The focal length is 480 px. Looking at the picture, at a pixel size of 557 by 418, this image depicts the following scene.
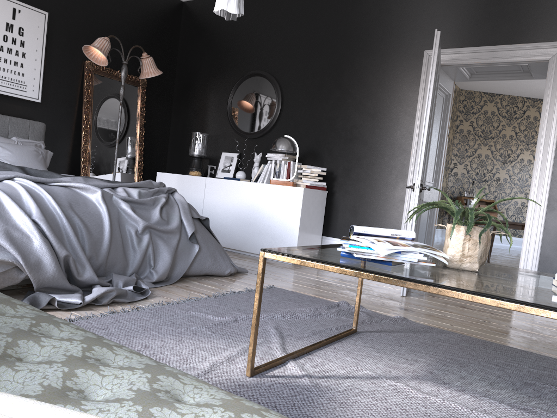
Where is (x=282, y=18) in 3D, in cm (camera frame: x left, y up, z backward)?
(-5, 264, -637)

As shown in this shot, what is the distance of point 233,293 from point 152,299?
0.67 m

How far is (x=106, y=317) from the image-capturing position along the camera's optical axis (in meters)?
2.70

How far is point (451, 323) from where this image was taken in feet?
11.6

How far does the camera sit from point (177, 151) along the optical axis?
741 centimetres

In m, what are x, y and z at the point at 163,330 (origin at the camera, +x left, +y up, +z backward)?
(0.61, -0.60, -2.57)

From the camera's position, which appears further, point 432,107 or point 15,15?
point 15,15

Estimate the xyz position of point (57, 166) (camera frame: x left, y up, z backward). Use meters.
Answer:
(2.77, 0.65, -6.05)

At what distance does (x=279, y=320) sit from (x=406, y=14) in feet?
13.3

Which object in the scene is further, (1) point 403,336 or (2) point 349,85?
(2) point 349,85

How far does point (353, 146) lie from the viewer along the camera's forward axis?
5.77m

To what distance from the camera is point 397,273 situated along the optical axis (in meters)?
1.78

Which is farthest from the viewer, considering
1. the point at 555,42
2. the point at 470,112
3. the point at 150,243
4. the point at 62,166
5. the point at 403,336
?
the point at 470,112

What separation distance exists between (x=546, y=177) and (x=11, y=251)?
4526 mm

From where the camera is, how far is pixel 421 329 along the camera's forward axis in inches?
127

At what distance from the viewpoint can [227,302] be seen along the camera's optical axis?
3.36 metres

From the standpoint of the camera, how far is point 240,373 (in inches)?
83.0

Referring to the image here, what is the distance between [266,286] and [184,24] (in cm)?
499

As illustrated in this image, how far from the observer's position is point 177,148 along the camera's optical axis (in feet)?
24.3

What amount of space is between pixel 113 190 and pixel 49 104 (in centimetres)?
274

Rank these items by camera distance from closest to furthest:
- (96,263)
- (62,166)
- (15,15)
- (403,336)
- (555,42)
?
(403,336) → (96,263) → (555,42) → (15,15) → (62,166)

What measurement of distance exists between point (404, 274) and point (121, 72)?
16.9 ft

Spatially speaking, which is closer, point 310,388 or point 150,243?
point 310,388
